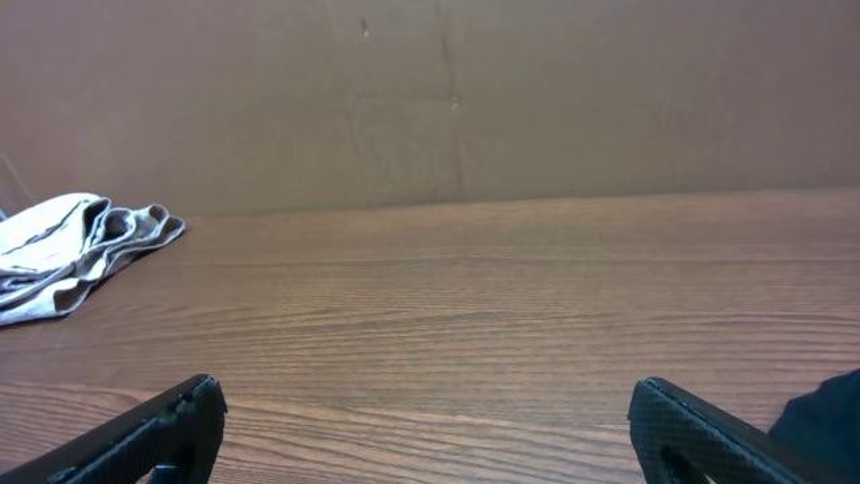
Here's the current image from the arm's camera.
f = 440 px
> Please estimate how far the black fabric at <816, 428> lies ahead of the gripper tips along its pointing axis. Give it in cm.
11.6 cm
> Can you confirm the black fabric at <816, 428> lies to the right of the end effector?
yes
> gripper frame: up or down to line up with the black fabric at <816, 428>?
down
